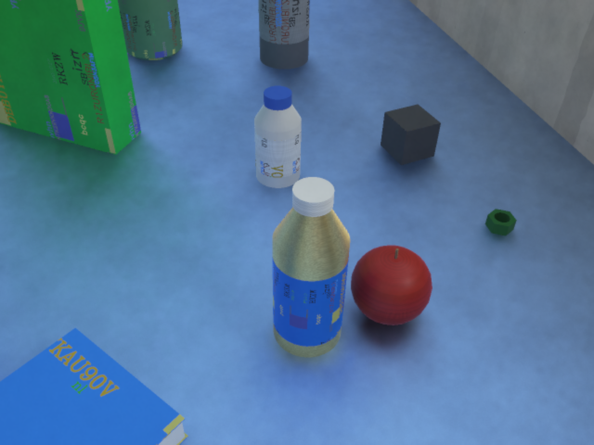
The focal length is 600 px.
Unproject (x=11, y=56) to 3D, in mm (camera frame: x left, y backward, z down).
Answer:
(332, -691, -194)

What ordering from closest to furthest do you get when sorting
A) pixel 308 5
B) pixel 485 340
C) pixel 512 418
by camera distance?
1. pixel 512 418
2. pixel 485 340
3. pixel 308 5

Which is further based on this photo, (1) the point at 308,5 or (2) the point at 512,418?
(1) the point at 308,5

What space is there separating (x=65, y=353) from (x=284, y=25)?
0.575 meters

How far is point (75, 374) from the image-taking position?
459 millimetres

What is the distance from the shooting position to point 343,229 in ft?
1.477

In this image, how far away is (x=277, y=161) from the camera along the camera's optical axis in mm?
659

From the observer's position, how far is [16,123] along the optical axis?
0.763 meters

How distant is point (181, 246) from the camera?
607 mm

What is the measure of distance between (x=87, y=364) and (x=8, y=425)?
0.067 m

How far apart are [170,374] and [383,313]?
7.24 inches

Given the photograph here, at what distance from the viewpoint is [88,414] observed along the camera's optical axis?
0.433m

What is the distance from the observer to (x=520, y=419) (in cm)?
46.5

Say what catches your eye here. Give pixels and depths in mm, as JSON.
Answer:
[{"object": "bottle", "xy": [277, 139], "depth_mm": 640}, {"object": "nut", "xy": [500, 222], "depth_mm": 623}, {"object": "block", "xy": [409, 133], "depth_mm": 694}]

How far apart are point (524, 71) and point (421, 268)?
1.505 ft

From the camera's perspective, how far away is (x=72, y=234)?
618mm

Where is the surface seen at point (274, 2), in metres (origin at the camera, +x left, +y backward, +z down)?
(0.032, -0.843, -0.312)

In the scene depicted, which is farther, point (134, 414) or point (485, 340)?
point (485, 340)
